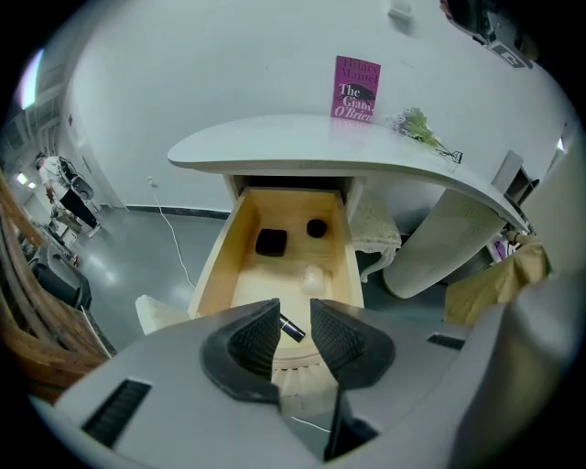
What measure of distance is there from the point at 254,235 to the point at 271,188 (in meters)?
0.123

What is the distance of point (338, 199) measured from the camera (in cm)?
27.2

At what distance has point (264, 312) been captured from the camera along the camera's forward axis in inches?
3.32

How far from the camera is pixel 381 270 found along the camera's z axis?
806mm

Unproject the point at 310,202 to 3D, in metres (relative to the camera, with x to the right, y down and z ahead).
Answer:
(0.038, -0.070, 0.312)

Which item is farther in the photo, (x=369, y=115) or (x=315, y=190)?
(x=369, y=115)

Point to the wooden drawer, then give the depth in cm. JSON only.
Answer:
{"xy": [220, 266], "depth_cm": 20.0}

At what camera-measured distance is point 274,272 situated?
0.906 ft

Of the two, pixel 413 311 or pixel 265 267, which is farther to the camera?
pixel 413 311

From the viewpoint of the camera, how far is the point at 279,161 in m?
0.104

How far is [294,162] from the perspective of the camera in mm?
104

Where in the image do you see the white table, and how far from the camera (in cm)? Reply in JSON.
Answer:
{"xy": [303, 147], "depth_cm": 12.6}

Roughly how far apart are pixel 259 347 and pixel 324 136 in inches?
9.33

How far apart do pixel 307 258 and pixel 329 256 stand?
0.048m

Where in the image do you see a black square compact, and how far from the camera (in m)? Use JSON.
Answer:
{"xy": [271, 241], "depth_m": 0.310}

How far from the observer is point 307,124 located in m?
0.254

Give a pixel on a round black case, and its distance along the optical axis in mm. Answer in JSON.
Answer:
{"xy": [318, 228], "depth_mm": 335}

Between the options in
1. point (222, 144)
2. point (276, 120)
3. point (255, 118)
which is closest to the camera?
point (222, 144)

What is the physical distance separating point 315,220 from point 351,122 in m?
0.360

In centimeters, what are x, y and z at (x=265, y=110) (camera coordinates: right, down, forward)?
(-12.9, -56.3, 50.0)

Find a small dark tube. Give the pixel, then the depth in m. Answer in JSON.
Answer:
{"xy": [291, 329], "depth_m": 0.205}

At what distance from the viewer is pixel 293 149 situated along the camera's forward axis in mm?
118
